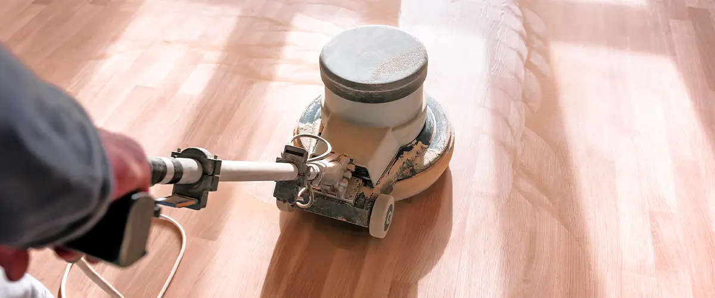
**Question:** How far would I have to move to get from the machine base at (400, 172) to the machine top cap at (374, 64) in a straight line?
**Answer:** ~0.27 meters

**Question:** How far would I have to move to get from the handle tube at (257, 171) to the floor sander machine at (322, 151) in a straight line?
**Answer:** ~0.36 meters

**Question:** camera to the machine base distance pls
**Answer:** ~1.65 meters

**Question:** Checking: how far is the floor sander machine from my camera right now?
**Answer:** ~1.56 meters

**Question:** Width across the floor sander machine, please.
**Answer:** ~0.40 meters

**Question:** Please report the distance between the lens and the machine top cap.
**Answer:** ~1.54 meters

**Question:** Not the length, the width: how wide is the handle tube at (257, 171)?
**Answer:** ~0.03 meters

